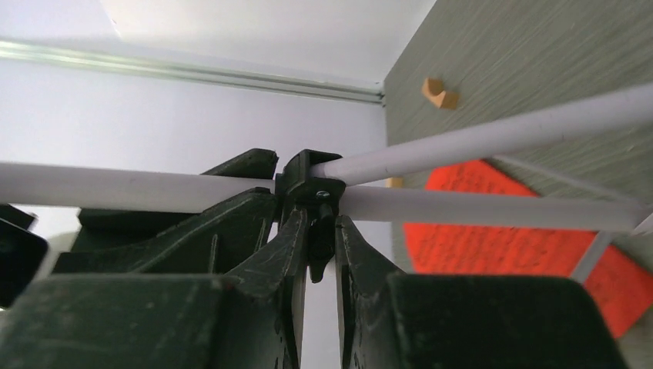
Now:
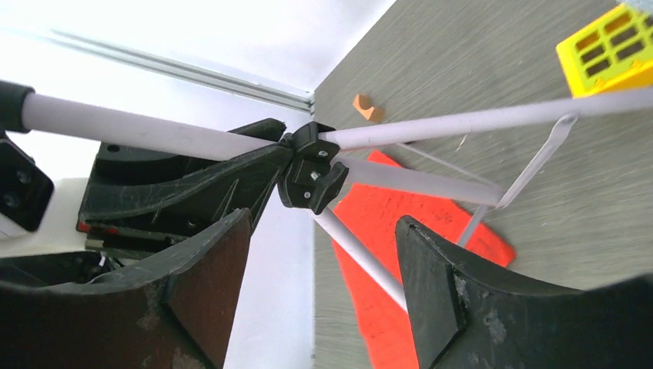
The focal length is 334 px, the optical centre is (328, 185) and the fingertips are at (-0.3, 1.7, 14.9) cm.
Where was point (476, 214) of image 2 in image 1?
[598, 238]
